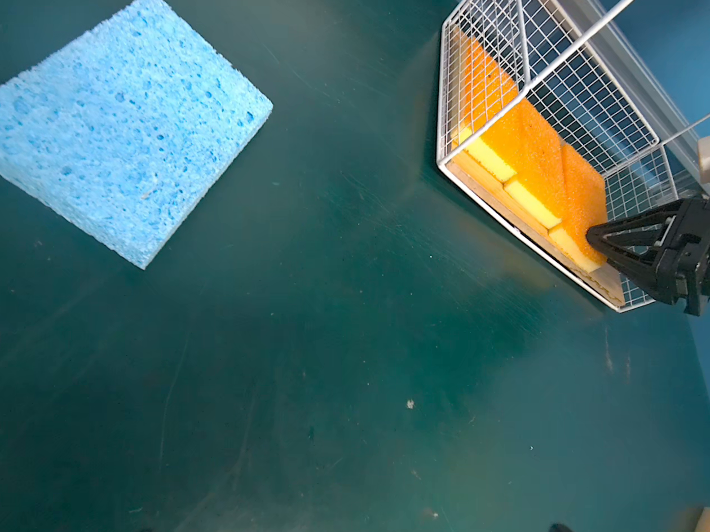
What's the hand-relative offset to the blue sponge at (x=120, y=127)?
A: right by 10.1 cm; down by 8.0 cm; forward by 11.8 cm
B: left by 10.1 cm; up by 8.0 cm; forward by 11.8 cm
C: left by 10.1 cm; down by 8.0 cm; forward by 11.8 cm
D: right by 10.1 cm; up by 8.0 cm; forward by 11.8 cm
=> B
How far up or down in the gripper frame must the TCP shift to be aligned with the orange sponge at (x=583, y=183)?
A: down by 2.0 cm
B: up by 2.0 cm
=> B
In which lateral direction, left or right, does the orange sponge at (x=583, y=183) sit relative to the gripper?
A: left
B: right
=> B
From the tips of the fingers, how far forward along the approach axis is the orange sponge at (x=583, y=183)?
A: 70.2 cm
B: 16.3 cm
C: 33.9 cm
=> C
